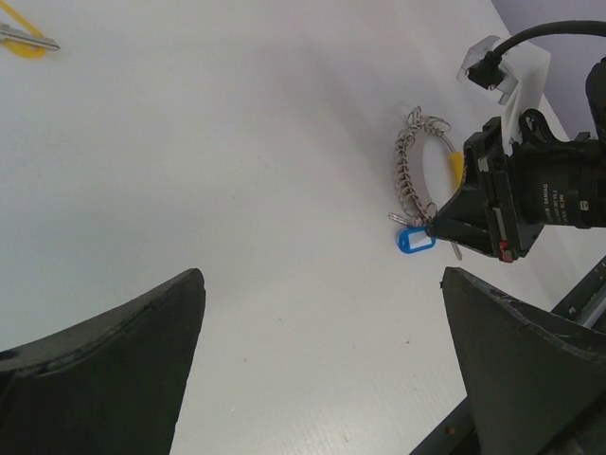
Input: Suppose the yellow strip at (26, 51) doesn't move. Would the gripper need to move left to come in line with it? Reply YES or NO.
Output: YES.
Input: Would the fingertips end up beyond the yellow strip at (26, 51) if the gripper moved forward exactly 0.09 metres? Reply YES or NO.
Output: NO.
